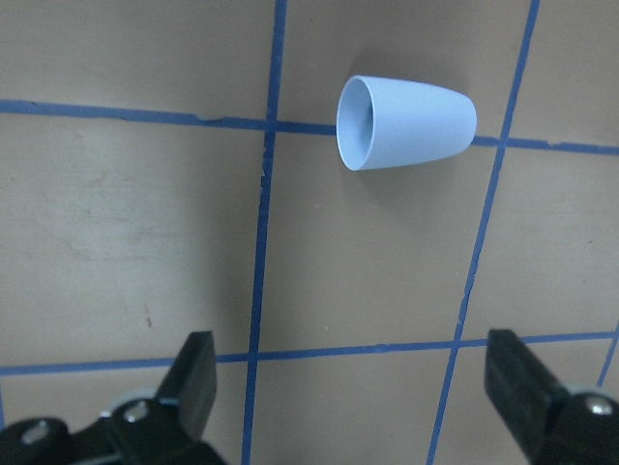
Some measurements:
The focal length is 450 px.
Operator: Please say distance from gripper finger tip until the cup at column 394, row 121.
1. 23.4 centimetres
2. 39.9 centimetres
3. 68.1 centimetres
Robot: 1
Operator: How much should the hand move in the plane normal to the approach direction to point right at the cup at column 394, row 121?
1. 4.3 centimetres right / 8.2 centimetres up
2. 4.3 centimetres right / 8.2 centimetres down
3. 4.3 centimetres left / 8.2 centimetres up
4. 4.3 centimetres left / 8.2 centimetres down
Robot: 1
